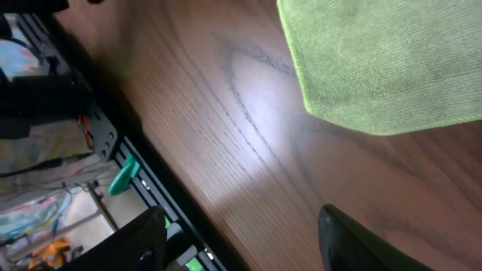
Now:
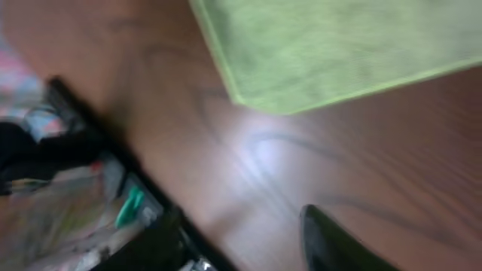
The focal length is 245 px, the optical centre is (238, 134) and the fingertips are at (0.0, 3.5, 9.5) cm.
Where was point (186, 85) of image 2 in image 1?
[212, 35]
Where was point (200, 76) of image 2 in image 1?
[235, 25]
